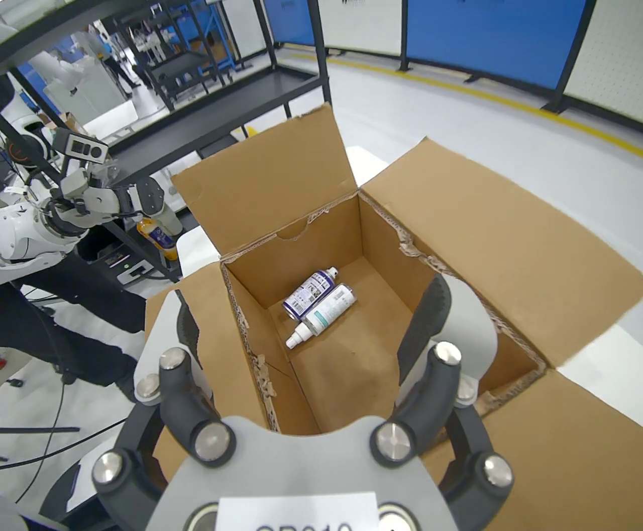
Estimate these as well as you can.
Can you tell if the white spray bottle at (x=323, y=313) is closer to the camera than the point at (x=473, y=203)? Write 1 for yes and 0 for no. 0
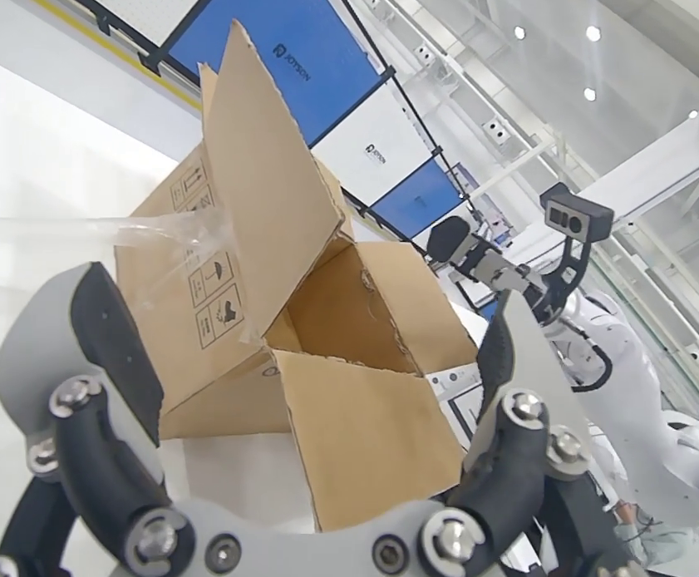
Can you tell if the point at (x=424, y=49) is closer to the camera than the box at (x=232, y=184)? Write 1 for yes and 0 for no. 0
